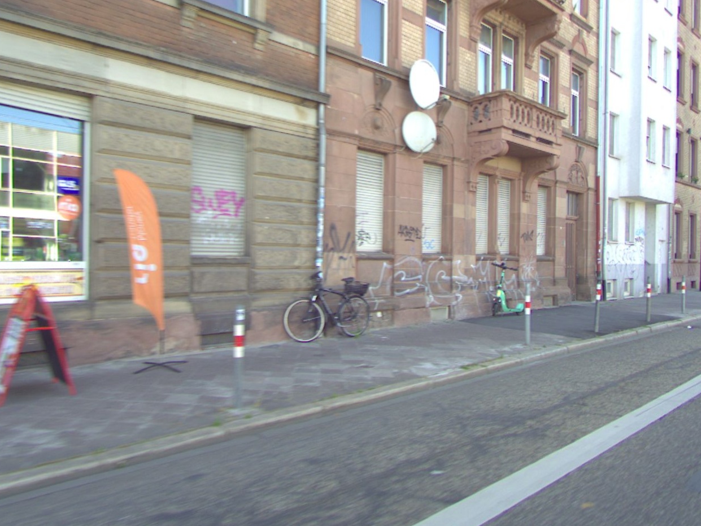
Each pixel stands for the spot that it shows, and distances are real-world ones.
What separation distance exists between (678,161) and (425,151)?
49.8ft

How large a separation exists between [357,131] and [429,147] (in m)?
1.84

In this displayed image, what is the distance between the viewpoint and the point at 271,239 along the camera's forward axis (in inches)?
349

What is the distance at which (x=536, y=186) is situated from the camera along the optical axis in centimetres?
1619

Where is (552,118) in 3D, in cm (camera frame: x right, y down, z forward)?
(488, -342, 1450)

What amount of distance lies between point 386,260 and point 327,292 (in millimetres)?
1962

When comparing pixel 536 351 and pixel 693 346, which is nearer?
pixel 536 351

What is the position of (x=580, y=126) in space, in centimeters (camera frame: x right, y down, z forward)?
(703, -405, 1839)

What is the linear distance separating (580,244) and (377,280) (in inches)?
404

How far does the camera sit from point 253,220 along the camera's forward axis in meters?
8.66

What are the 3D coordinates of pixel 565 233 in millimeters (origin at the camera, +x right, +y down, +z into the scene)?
(6137, -829, 17212)

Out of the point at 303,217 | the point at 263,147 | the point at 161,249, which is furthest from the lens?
the point at 303,217

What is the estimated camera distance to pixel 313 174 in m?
9.53

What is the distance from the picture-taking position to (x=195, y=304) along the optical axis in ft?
25.8

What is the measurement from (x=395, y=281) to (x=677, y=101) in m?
17.0

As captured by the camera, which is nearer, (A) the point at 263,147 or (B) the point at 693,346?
(A) the point at 263,147

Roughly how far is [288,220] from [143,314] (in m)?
2.94

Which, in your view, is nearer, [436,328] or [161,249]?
[161,249]

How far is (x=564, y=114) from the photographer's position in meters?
17.0

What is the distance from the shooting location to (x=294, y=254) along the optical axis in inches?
364

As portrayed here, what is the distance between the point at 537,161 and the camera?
15163 mm

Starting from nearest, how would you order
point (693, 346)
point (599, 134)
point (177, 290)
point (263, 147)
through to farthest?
point (177, 290), point (263, 147), point (693, 346), point (599, 134)

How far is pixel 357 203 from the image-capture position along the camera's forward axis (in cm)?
1093
